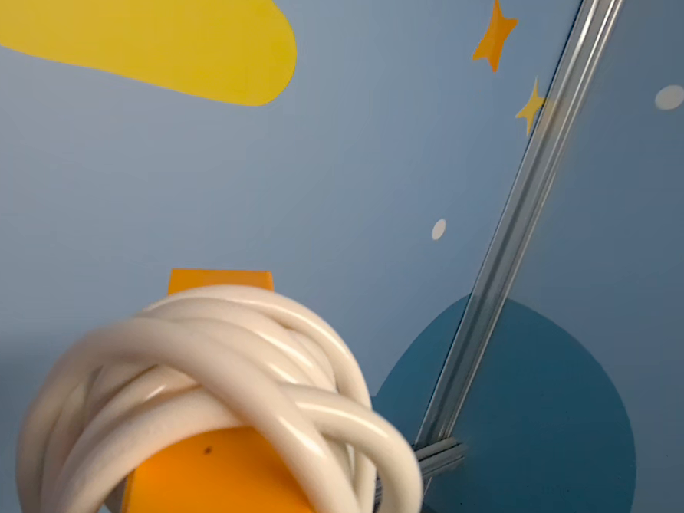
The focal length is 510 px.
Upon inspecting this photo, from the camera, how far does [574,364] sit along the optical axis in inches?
28.76

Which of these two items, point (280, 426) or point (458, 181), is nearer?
point (280, 426)

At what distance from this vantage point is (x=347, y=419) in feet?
0.318

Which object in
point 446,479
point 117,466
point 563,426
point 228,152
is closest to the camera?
point 117,466

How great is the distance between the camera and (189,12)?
0.330 metres

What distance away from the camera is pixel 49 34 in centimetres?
26.8

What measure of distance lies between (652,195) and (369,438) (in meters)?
0.685

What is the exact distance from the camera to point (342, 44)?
0.441 metres

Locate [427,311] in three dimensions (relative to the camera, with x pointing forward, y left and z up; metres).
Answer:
(0.709, -0.101, -0.071)

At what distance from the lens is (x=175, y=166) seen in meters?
0.358

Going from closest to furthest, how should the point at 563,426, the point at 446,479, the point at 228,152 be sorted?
the point at 228,152 → the point at 563,426 → the point at 446,479

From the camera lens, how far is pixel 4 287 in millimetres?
288

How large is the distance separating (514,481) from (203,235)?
0.583m

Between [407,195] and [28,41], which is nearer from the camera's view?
[28,41]

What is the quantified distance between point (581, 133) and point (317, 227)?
40.0cm

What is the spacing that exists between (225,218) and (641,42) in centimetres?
54.1

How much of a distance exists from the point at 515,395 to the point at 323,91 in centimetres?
50.7

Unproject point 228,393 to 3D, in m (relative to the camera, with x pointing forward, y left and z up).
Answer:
(0.086, 0.020, -0.023)

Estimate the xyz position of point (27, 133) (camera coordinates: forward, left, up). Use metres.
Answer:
(0.274, 0.183, 0.068)

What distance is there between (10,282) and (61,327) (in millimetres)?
51

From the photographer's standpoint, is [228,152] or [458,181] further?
[458,181]

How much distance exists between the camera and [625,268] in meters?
0.706

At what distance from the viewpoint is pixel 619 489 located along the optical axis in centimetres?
69.6
